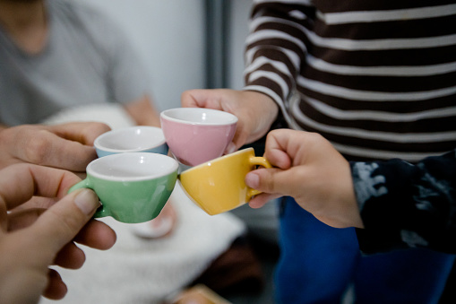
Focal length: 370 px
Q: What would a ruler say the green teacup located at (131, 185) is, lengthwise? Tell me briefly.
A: I'd guess 0.081 meters.
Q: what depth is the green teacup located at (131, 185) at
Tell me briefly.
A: 0.265 meters from the camera.
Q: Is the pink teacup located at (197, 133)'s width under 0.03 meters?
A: no
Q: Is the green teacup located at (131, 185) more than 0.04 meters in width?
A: yes
